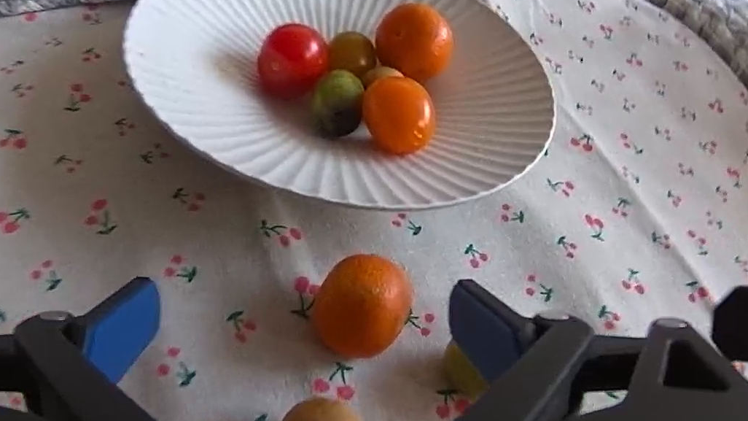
spatial distance the white ribbed plate @ [197, 31] to the red tomato @ [294, 55]	2.2 inches
distance from camera to the white ribbed plate	10.8 inches
the red tomato @ [294, 55] grip opening	1.4 inches
